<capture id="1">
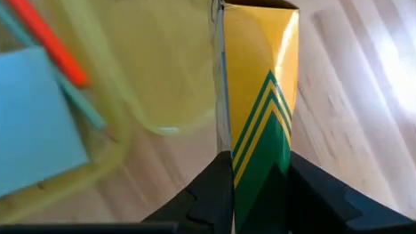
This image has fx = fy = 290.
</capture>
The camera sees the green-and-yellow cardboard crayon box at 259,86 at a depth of eight centimetres.
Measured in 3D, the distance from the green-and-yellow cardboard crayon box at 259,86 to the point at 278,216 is four centimetres.
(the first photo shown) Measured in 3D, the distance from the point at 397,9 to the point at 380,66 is eight centimetres.
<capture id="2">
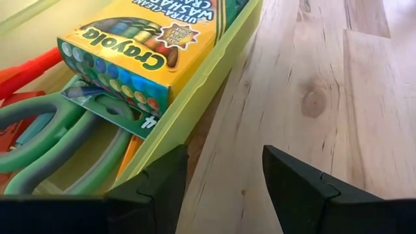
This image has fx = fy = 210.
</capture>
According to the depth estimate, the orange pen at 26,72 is fourteen centimetres from the camera.
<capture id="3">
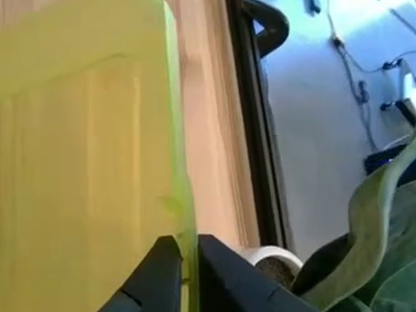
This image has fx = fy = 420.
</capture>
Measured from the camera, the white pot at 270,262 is thirty centimetres away.
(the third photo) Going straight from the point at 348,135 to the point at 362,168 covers twenty-two centimetres.
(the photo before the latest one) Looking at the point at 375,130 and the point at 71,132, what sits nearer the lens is the point at 71,132.
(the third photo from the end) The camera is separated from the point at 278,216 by eight centimetres.
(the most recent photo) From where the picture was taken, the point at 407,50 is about four hundred two centimetres away.
